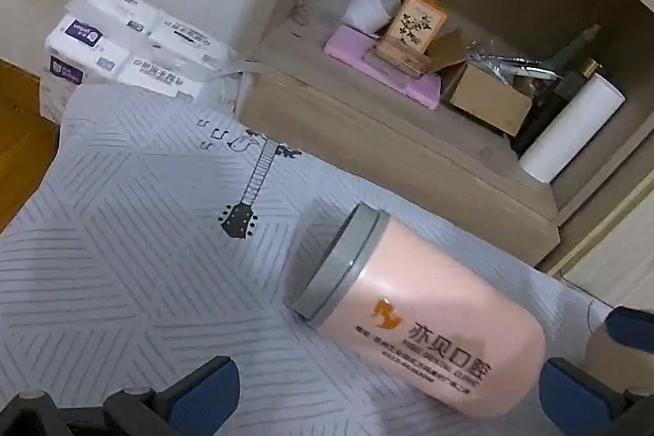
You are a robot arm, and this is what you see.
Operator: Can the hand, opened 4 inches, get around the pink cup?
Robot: yes
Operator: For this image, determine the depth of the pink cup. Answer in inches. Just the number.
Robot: 7.6
